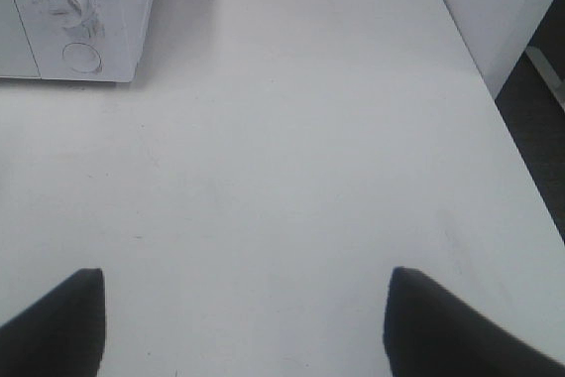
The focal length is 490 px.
Given a 50 mm finger opening, is the round button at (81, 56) too wide?
No.

For horizontal centring in the photo, must the round button travel left or right?
Right.

Horizontal centring check: should the microwave at (65, 18) move left or right, with the camera held still?
Right.

